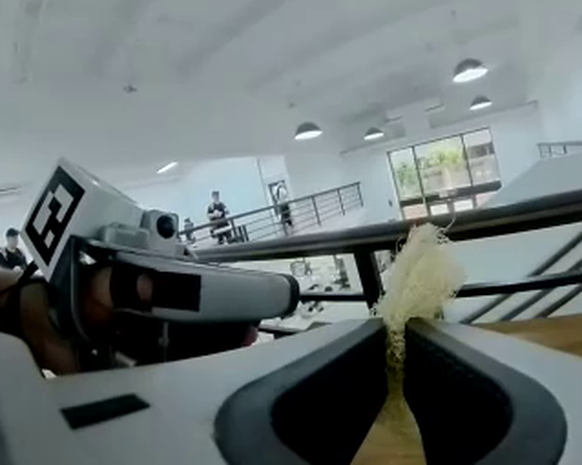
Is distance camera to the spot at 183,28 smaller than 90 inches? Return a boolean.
False

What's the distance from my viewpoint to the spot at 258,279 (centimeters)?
14.9

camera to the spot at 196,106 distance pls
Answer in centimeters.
508.0

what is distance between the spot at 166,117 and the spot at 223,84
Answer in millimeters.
1207

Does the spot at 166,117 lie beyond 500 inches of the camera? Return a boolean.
False

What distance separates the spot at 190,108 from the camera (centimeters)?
504.8

